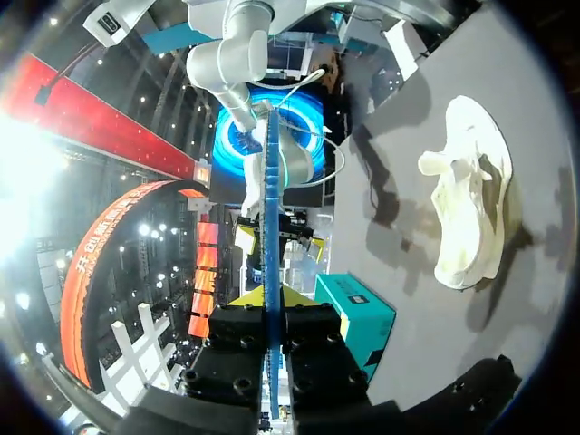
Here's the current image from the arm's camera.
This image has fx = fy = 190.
For the point at (389, 115) versus the insole @ (273, 263), closer to the camera is the insole @ (273, 263).
From the lens, the point at (164, 170) is about 15.0 ft away.
Seen from the camera, the point at (336, 256) lies at a depth of 3.0 ft.
The image puts the point at (223, 201) at a depth of 7.4 ft.
The direct distance between the point at (223, 201) and the point at (304, 57) works out to 16.7 ft.
